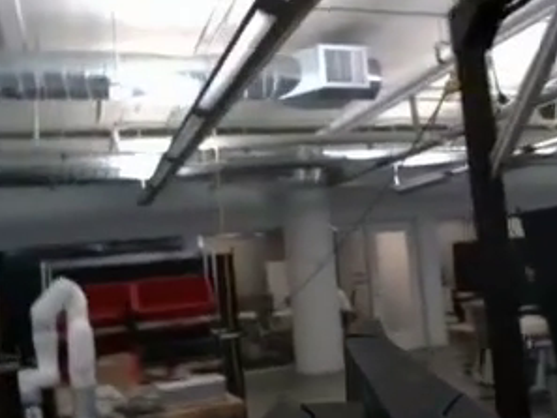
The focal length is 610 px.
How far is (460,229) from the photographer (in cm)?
589.2

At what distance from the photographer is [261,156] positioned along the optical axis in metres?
5.78

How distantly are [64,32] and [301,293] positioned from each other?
9.800ft

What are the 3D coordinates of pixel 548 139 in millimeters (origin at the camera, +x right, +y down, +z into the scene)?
(2272, -583, 5034)

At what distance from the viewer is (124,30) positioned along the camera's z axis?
149.75 inches

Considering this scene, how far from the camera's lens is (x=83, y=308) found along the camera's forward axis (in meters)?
2.62

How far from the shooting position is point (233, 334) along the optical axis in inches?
179.62

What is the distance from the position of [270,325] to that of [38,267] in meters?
2.03

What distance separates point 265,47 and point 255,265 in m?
3.45

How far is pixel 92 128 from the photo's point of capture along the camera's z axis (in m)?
4.96

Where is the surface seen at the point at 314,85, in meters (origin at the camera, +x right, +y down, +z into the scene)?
(0.248, -0.846, 4.217)

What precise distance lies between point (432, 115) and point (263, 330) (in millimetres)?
2502

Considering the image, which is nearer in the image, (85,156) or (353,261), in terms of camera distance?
(85,156)

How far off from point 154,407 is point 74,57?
2.35 metres

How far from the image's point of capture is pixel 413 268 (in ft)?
18.81

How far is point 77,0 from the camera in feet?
11.48

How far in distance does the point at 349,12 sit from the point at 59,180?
9.699ft

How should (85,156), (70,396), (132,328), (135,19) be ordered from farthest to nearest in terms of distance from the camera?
(85,156) > (132,328) > (135,19) > (70,396)

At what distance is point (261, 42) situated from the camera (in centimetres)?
228.5

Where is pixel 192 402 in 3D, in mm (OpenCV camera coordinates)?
(-388, 872, 2712)

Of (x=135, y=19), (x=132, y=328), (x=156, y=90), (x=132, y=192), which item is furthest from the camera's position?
(x=132, y=192)

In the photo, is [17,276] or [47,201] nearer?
[17,276]

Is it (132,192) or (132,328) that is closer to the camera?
(132,328)
